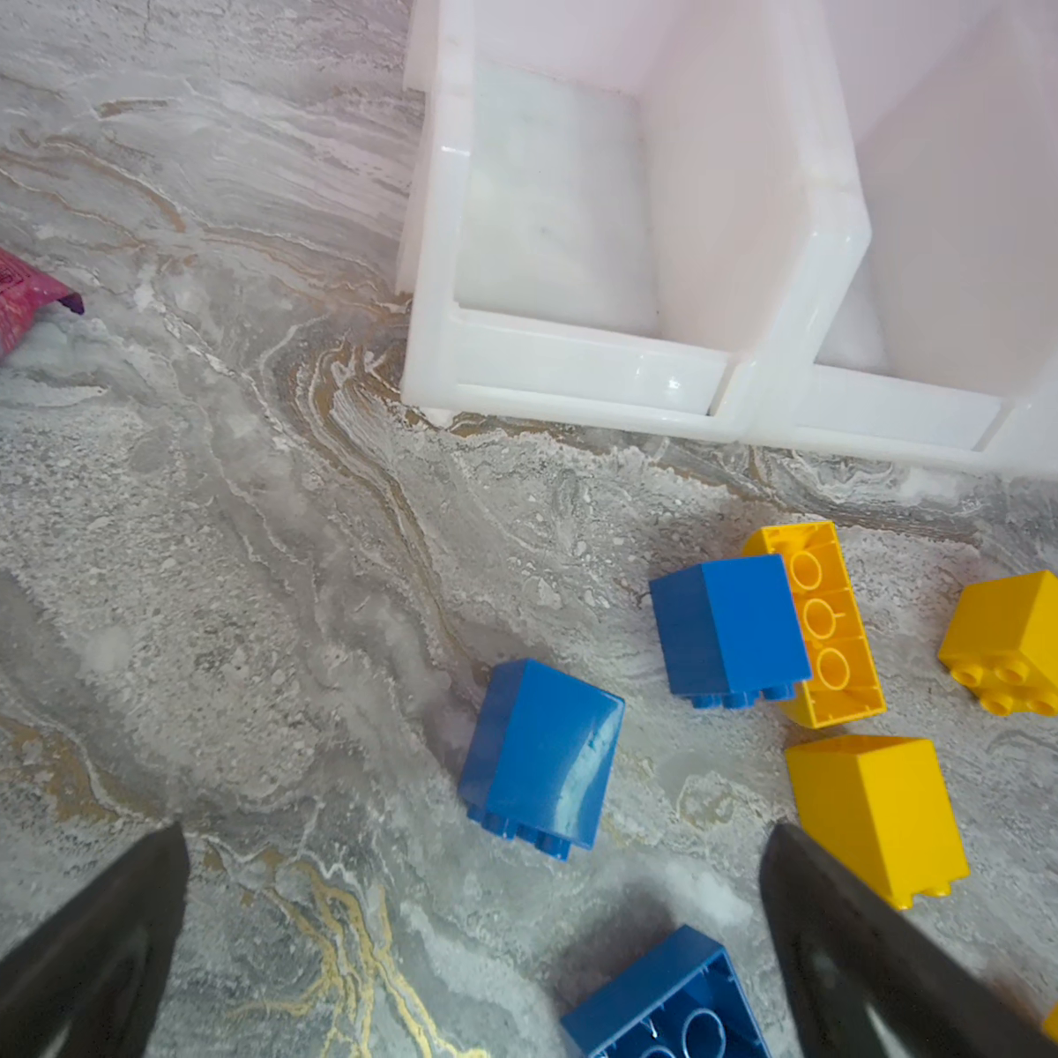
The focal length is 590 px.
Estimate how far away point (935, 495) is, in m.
0.266
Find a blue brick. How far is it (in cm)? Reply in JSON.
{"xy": [671, 1011], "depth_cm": 16.6}
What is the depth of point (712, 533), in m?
0.230
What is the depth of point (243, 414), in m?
0.194
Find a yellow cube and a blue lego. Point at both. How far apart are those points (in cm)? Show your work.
Yellow cube: pixel (1024, 641), depth ≈ 21.6 cm
Blue lego: pixel (542, 751), depth ≈ 16.1 cm
Difference in the image plane ≈ 18.3 cm
Depth difference = 21.6 - 16.1 = 5.5 cm
Total distance = √(difference in the image plane² + depth difference²) = √(18.3² + 5.5²) = 19.1 cm
